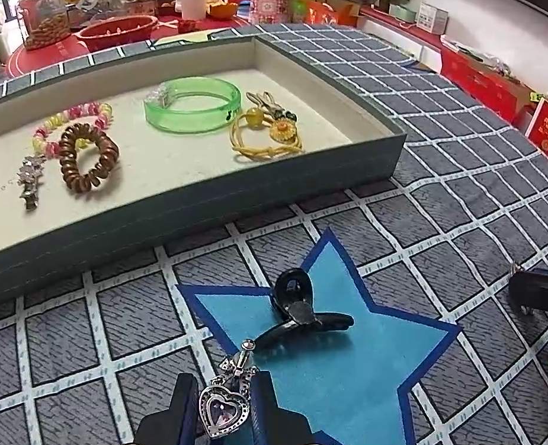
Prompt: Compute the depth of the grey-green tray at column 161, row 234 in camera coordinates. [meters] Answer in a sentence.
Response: The estimated depth of the grey-green tray at column 161, row 234 from the camera is 0.17 m.

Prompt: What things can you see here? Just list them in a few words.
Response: Heart pendant, black claw clip, blue star, tray, green bangle, beaded bracelet, brown coiled band, yellow hair ties, checked tablecloth, red basket.

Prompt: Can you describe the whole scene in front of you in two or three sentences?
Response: My black gripper is at a silver heart-shaped pendant, beside a black claw clip on a blue star with a darker blue border. Behind them, a shallow tray with a pale inside and dark sides holds bracelets and hair ties. Everything sits on a grey checked tablecloth, with red surfaces and assorted items in the background.

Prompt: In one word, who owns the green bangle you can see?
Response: Unknown

